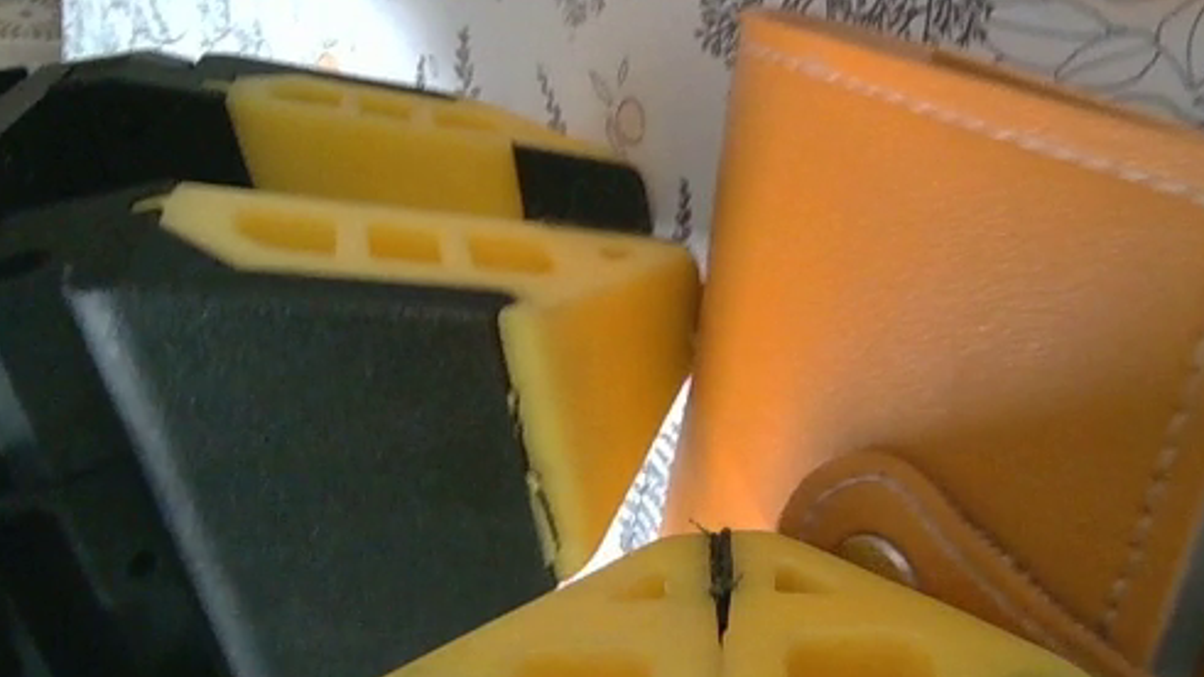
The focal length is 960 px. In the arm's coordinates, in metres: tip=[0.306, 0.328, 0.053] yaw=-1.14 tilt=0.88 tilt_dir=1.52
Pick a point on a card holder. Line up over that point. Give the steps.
Card holder: pixel (996, 290)
Spot straight below the gripper: (794, 550)
Offset right in the picture ≈ 0.025 m
Offset up in the picture ≈ 0.030 m
Picture right, in the arm's axes = (cos(yaw), sin(yaw)) = (cos(-1.14), sin(-1.14)) = (0.418, -0.909)
Picture up, in the arm's axes = (-sin(yaw), cos(yaw)) = (0.909, 0.418)
Move = offset right × picture right + offset up × picture up = 0.025 × (0.418, -0.909) + 0.030 × (0.909, 0.418) = (0.038, -0.010) m
New position = tip + move = (0.306, 0.328) + (0.038, -0.010) = (0.344, 0.318) m
Distance to move = √(0.038² + (-0.010)²) = 0.039 m
Lined up before moving (within 0.02 m)? 0.039 ≥ 0.02, so no
